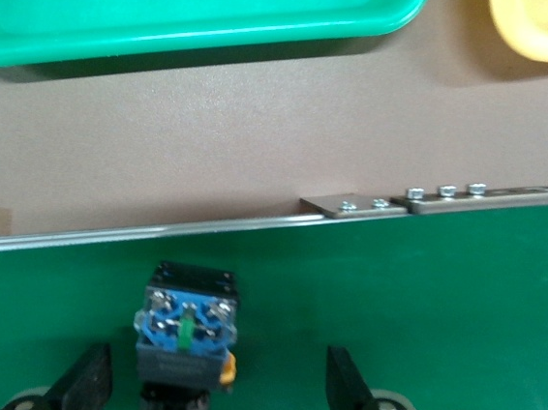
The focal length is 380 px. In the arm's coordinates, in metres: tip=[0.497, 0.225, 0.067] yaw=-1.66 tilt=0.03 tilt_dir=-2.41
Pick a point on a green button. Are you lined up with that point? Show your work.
Green button: pixel (185, 328)
Spot straight below the gripper: (222, 356)
Error right in the image ≈ -0.012 m
Error up in the image ≈ 0.028 m
Image right, in the arm's axes = (cos(yaw), sin(yaw)) = (cos(-1.66), sin(-1.66)) = (-0.089, -0.996)
Image up, in the arm's axes = (-sin(yaw), cos(yaw)) = (0.996, -0.089)
Move = error right × image right + error up × image up = -0.012 × (-0.089, -0.996) + 0.028 × (0.996, -0.089) = (0.029, 0.009) m
Target = tip + move = (0.497, 0.225) + (0.029, 0.009) = (0.526, 0.234) m
Distance to move = √(0.029² + 0.009²) = 0.030 m
Lined up (within 0.02 m)? 0.030 ≥ 0.02, so no
